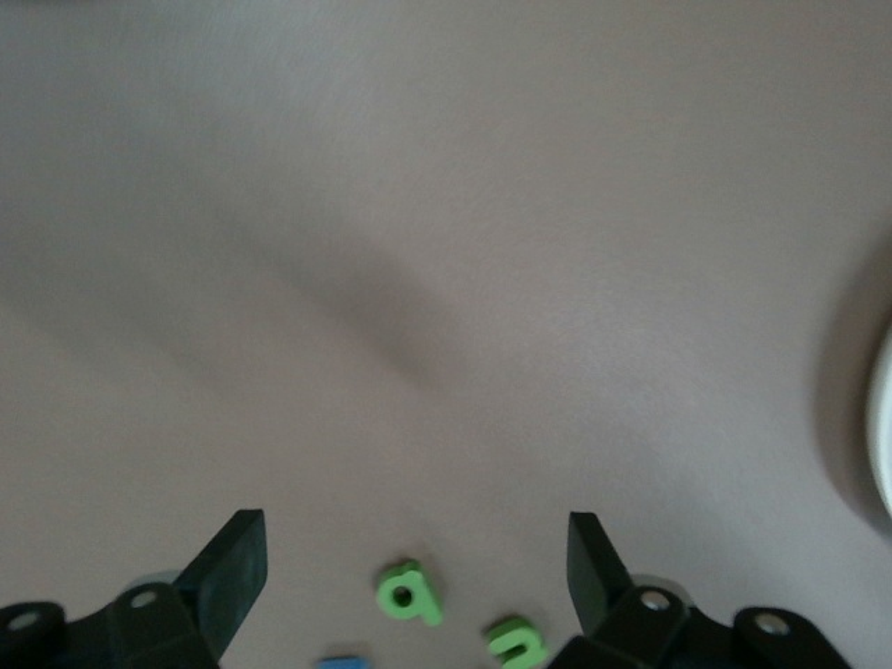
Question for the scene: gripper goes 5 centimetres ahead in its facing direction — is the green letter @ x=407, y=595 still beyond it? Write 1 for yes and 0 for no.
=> 1
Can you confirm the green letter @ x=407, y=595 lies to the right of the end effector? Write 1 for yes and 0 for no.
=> 0
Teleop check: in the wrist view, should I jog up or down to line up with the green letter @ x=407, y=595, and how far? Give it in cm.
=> Roughly 7.1 centimetres down.
